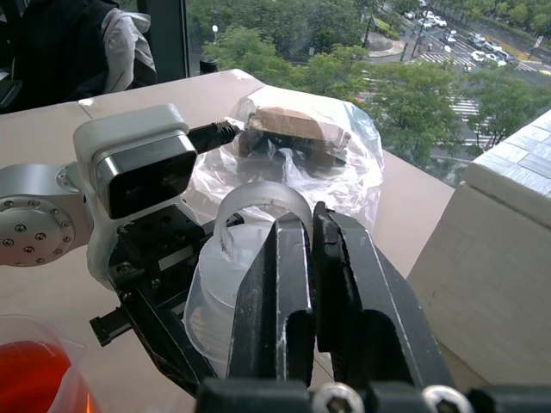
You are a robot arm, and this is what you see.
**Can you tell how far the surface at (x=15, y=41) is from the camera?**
31.7 in

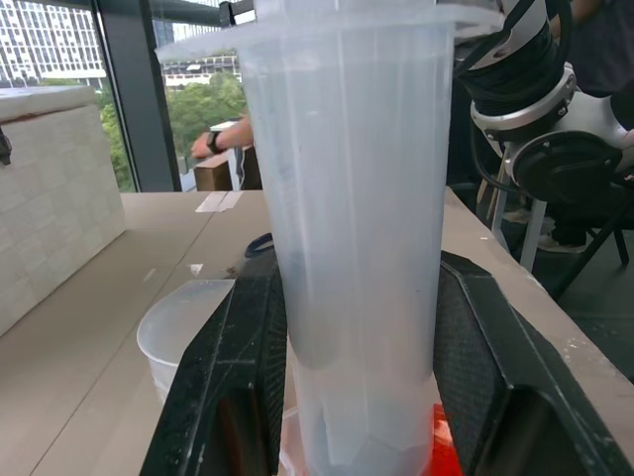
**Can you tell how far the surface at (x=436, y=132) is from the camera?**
2.6 in

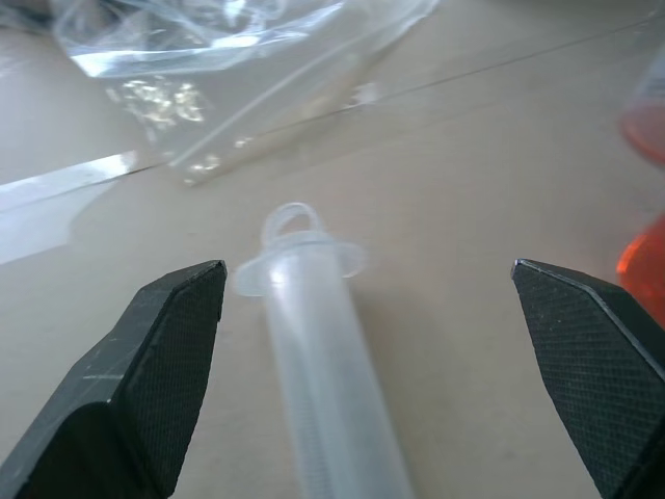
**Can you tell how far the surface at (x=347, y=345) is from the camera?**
5.2 in

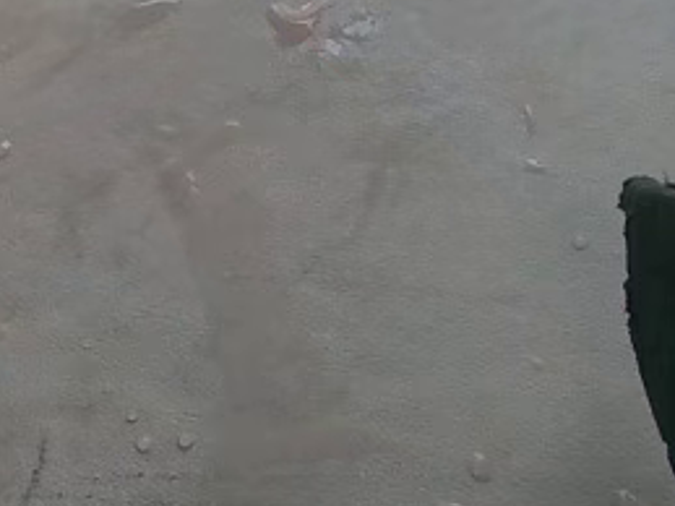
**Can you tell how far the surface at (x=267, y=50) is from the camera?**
5.9 in

